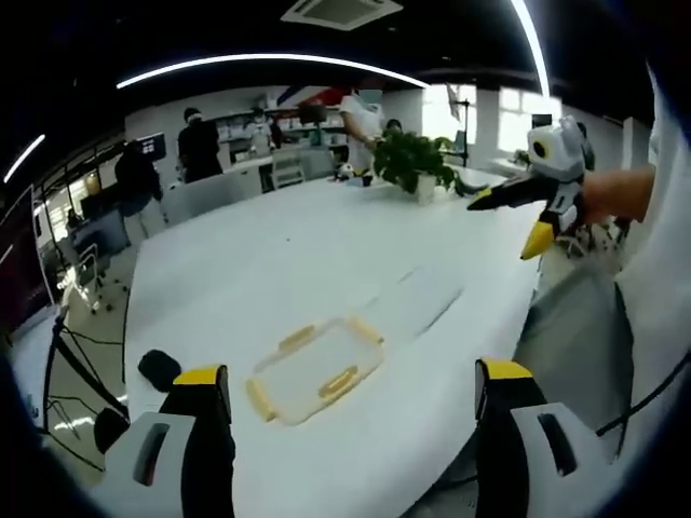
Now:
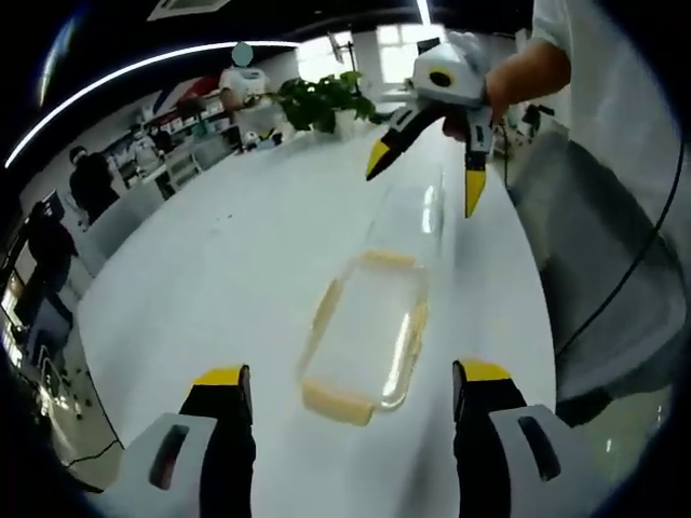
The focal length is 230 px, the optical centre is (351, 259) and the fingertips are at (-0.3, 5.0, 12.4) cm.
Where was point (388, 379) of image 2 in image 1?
[299, 405]
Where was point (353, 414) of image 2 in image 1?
[263, 411]
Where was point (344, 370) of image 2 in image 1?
[280, 385]
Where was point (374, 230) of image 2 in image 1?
[374, 303]
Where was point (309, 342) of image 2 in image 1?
[271, 357]
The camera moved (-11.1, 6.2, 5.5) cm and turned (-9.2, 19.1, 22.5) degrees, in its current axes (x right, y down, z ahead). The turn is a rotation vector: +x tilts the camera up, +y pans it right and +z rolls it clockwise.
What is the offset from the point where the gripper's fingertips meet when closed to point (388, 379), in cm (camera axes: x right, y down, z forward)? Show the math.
Same point in image 1: (299, 405)
Lens distortion: large, but it mostly cancels out here
Corrected for the turn = (299, 405) rotated by (9.2, -19.1, -22.5) degrees = (277, 392)
Parallax in x = 277 − 388 = -111 px
Pixels from centre = 277 − 351 = -74 px
Depth = (focal length × move right − pixels from centre × move ahead) ÷ parallax = (230 × (-11.1) − (-74) × 5.5) ÷ (-111) = (-2553 − (-407)) ÷ (-111) = -2146 ÷ (-111) = 19.3 cm
Right of the camera ≈ 3.5 cm
Down from the camera ≈ 11.2 cm
From the fingertips = (right, down, depth) − fingertips = (3.5, 11.2, 19.3) − (-0.3, 5.0, 12.4) = (3.8, 6.2, 6.9) cm
Between the fingers? no
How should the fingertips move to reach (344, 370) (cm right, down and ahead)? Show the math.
Same point in image 1: (280, 385)
Lens distortion: large, but it mostly cancels out here
Corrected for the turn = (280, 385) rotated by (9.2, -19.1, -22.5) degrees = (249, 387)
Parallax in x = 249 − 344 = -95 px
Pixels from centre = 249 − 351 = -102 px
Depth = (focal length × move right − pixels from centre × move ahead) ÷ parallax = (230 × (-11.1) − (-102) × 5.5) ÷ (-95) = (-2553 − (-561)) ÷ (-95) = -1992 ÷ (-95) = 21.0 cm
Right of the camera ≈ -0.6 cm
Down from the camera ≈ 11.1 cm
From the fingertips = (right, down, depth) − fingertips = (-0.6, 11.1, 21.0) − (-0.3, 5.0, 12.4) = (-0.3, 6.1, 8.6) cm
Between the fingers? no
